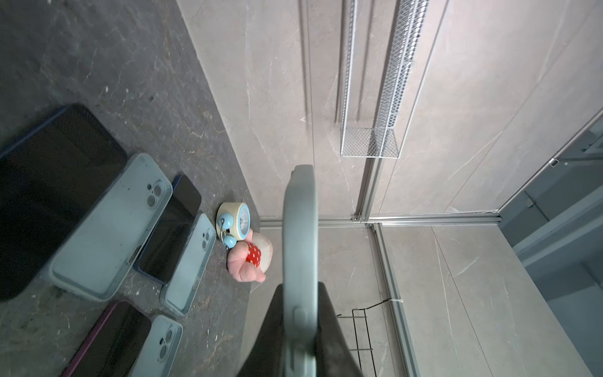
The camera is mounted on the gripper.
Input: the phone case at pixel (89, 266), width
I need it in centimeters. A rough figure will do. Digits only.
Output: 7
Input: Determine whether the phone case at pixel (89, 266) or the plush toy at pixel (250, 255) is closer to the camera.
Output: phone case
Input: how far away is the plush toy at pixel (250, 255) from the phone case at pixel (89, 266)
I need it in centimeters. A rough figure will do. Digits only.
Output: 35
